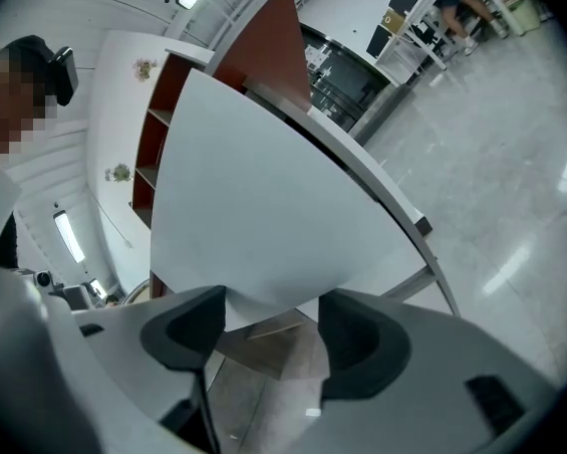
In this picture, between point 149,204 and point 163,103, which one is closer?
point 163,103

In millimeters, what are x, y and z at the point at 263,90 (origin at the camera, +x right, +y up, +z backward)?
(-15, 114, -98)

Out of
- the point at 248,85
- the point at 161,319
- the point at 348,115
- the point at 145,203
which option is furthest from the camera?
the point at 348,115

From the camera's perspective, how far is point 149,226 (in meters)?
0.66

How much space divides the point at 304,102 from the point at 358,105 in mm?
2874

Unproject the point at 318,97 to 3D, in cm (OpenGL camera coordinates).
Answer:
(68.3, 228.8, -216.2)

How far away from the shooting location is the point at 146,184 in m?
0.62

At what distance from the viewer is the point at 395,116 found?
1.59m

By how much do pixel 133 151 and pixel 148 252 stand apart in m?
0.94

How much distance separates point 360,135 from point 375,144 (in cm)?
64.6

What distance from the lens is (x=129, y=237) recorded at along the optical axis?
1.11m

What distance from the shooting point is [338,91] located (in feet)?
6.68

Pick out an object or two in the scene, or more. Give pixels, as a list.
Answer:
- panel (259, 211)

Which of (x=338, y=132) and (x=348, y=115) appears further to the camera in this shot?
(x=348, y=115)

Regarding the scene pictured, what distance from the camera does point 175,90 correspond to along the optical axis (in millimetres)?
382

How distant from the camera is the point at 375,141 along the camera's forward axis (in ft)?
5.69

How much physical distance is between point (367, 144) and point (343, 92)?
113.7 centimetres

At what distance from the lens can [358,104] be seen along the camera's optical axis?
2087 mm
